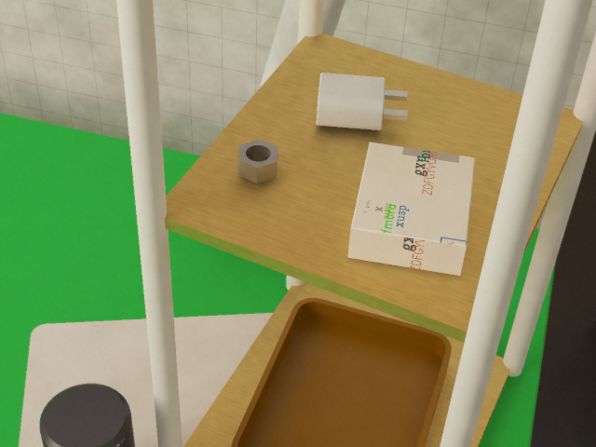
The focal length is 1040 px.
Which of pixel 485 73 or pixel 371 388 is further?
pixel 485 73

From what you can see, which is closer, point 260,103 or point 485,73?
point 260,103

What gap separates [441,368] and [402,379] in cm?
3.9

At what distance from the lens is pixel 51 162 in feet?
3.747

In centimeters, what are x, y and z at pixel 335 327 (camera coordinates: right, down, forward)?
(3.5, 9.7, 96.9)

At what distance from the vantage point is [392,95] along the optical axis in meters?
0.734

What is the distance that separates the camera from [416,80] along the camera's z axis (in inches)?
30.43

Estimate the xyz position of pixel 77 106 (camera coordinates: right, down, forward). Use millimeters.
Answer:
(-291, -155, 1376)

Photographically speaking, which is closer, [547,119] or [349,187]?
[547,119]

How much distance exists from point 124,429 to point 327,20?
38.4 cm

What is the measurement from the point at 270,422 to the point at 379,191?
319 millimetres

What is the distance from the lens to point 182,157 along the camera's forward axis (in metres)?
1.156

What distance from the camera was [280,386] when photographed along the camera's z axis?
917 millimetres

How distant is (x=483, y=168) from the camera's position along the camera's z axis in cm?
70.4

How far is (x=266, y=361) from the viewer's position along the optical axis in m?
0.940

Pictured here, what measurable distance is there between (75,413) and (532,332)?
0.400m

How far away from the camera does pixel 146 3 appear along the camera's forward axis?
0.546m

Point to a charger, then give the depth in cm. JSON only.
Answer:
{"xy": [356, 101], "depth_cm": 71.1}
